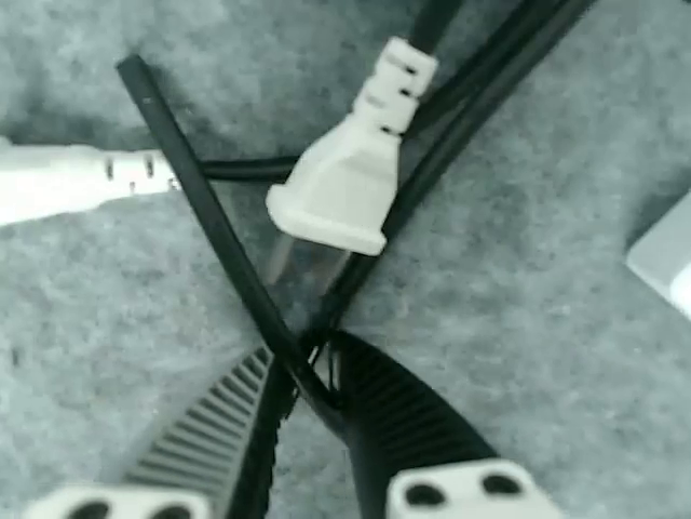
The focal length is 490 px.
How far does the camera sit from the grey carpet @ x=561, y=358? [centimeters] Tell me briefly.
The z-distance from the camera to the grey carpet @ x=561, y=358 is 12.5 cm.
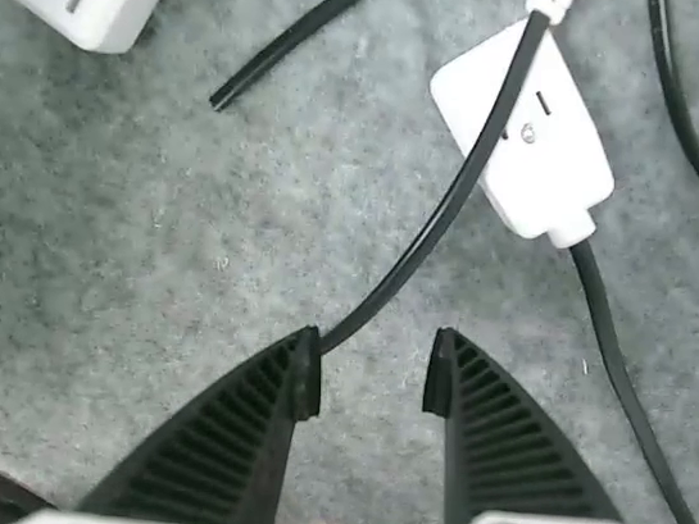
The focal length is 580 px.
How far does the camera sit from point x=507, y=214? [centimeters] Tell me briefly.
The z-distance from the camera to point x=507, y=214 is 14.9 cm.
